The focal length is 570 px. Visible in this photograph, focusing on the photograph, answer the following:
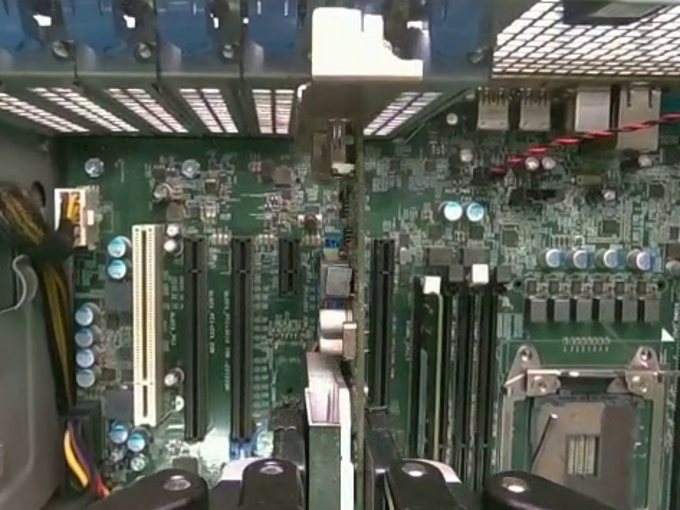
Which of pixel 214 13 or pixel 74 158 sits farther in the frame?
pixel 74 158

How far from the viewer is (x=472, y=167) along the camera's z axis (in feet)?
0.836

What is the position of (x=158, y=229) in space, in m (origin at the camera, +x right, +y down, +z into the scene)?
(-0.077, -0.011, 0.235)

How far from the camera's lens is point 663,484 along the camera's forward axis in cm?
27.5

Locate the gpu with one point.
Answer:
(328, 405)

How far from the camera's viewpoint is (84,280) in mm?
240

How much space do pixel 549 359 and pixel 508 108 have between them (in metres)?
0.114

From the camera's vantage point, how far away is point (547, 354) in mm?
265

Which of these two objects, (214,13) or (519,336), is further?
(519,336)

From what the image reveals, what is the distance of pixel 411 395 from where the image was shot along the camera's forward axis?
258 mm

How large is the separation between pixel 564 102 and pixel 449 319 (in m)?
0.102

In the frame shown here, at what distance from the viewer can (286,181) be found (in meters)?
0.245

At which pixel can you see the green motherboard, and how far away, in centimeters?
(268,211), 24.7 centimeters

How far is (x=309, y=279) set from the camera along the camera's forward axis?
0.820ft

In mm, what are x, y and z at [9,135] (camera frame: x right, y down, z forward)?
(-119, -43, 194)

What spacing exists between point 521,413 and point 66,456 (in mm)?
196

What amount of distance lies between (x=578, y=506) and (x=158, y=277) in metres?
0.184

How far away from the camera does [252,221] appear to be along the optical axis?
0.246 meters
